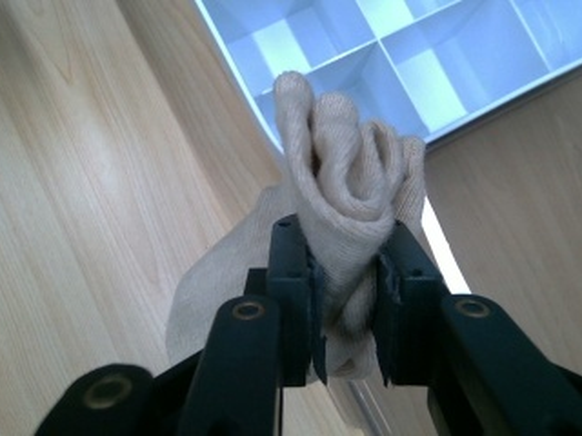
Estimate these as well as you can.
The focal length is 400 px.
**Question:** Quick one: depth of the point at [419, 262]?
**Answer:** 0.077 m.

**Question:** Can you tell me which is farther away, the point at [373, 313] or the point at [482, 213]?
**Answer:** The point at [482, 213].

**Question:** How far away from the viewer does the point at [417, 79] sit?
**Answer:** 0.264 m.

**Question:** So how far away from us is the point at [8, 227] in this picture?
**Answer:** 0.250 m.

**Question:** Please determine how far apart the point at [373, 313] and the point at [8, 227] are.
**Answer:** 0.253 m.

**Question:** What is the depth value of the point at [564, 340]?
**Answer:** 0.256 m.

